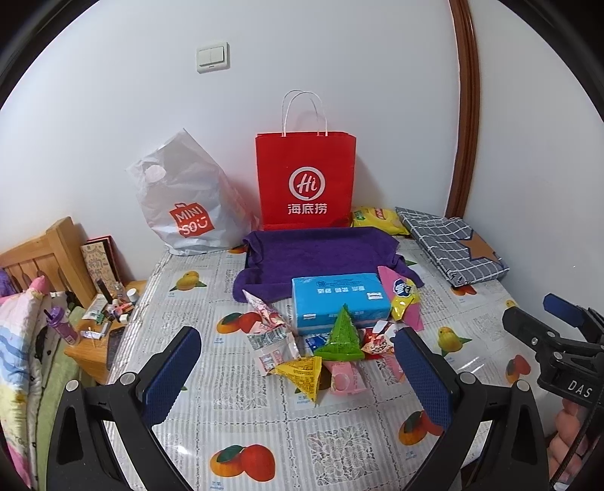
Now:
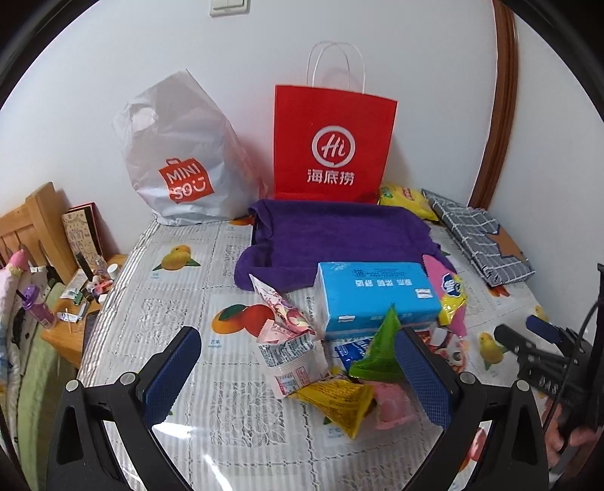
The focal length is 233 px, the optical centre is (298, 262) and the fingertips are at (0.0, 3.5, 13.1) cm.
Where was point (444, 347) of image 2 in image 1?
[383, 333]
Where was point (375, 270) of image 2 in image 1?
[334, 281]
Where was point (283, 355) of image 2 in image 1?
[264, 342]
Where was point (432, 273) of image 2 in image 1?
[385, 280]
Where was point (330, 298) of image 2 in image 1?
[298, 302]
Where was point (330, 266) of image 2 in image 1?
[300, 280]
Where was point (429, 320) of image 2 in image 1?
[382, 317]
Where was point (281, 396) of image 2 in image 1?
[264, 373]
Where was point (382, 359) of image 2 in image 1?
[335, 344]
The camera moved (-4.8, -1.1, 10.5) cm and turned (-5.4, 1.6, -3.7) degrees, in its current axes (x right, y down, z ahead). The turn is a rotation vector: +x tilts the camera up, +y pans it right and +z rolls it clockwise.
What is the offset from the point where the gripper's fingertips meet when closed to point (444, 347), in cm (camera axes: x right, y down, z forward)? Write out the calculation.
Match in image 1: (383, 333)
Lens distortion: too large to triangulate
Estimated depth ≈ 18.6 cm
Right of the camera ≈ 14.6 cm
Down from the camera ≈ 8.4 cm
Offset = (right, down, depth) - fingertips = (14.6, 8.4, 18.6) - (0.0, 3.5, 13.1) = (14.6, 4.9, 5.5) cm
Between the fingers? no
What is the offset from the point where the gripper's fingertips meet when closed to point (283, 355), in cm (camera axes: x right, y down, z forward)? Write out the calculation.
Match in image 1: (264, 342)
Lens distortion: small
With the camera's turn undone = (264, 342) rotated by (5.4, -1.6, 3.7) degrees = (254, 316)
Disparity in y = 316 - 355 = -39 px
Pixels from centre = 316 - 262 = 54 px
Depth = (focal length * move down - pixels from centre * move ahead) / disparity = (233 * (-1.1) - 54 * 10.5) / (-39) = (-256.3 - 567) / (-39) = -823.3 / (-39) = 21.1 cm
Right of the camera ≈ -1.4 cm
Down from the camera ≈ 8.9 cm
Offset = (right, down, depth) - fingertips = (-1.4, 8.9, 21.1) - (0.0, 3.5, 13.1) = (-1.4, 5.4, 8.0) cm
Between the fingers? no
